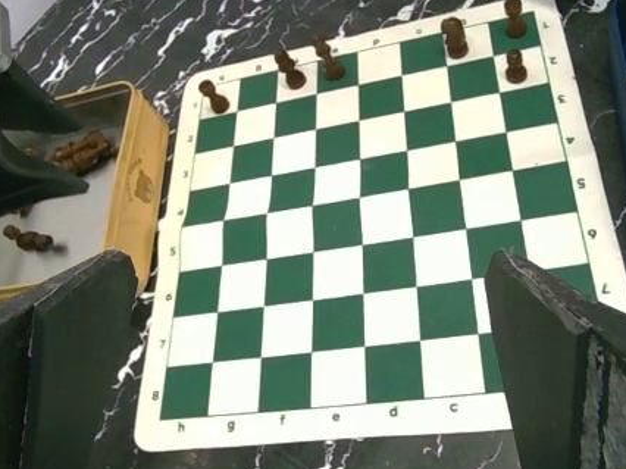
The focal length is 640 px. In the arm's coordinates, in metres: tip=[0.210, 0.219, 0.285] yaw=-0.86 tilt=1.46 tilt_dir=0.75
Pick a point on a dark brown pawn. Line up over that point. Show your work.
Dark brown pawn: pixel (219, 102)
Going straight down, the gripper lands at: (479, 463)
Offset right in the image: about -0.182 m
Offset up in the image: about 0.306 m
Image right, in the arm's axes = (cos(yaw), sin(yaw)) = (cos(-0.86), sin(-0.86)) = (0.652, -0.758)
Image up, in the arm's axes = (-sin(yaw), cos(yaw)) = (0.758, 0.652)
Move = offset right * image right + offset up * image up = -0.182 * (0.652, -0.758) + 0.306 * (0.758, 0.652) = (0.113, 0.337) m
New position = tip + move = (0.210, 0.219) + (0.113, 0.337) = (0.323, 0.556) m
Length of the move = sqrt(0.113^2 + 0.337^2) = 0.355 m
Lined up before the move (within 0.02 m)? 0.355 >= 0.02, so no
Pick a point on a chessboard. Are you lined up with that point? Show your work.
Chessboard: pixel (382, 150)
Going straight down, the gripper lands at: (479, 463)
Offset right in the image: about -0.042 m
Offset up in the image: about 0.227 m
Image right, in the arm's axes = (cos(yaw), sin(yaw)) = (cos(-0.86), sin(-0.86)) = (0.652, -0.758)
Image up, in the arm's axes = (-sin(yaw), cos(yaw)) = (0.758, 0.652)
Move = offset right * image right + offset up * image up = -0.042 * (0.652, -0.758) + 0.227 * (0.758, 0.652) = (0.145, 0.180) m
New position = tip + move = (0.210, 0.219) + (0.145, 0.180) = (0.355, 0.399) m
Length of the move = sqrt(0.145^2 + 0.180^2) = 0.231 m
Lined up (within 0.02 m)? 0.231 >= 0.02, so no
